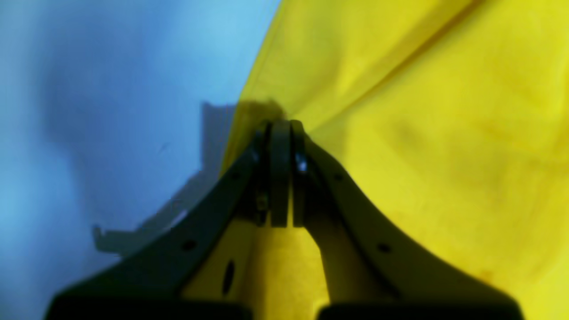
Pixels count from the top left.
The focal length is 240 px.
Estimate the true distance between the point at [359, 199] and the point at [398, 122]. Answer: 6.7 cm
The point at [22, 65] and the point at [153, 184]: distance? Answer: 8.3 cm
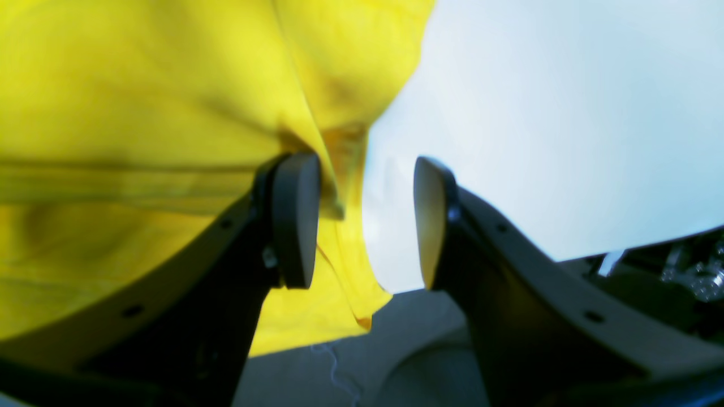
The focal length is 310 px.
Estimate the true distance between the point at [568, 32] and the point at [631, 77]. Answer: 5.7 cm
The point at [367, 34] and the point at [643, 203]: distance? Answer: 23.8 cm
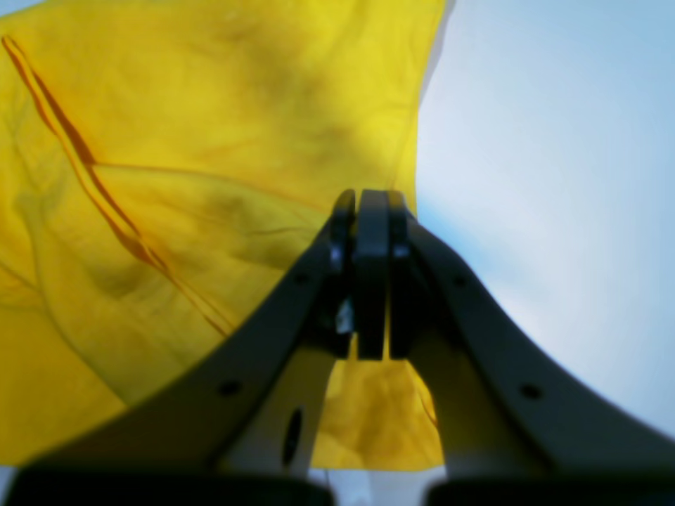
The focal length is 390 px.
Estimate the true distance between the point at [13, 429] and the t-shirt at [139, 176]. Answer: 14.7 cm
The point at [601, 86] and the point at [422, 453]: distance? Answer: 18.8 cm
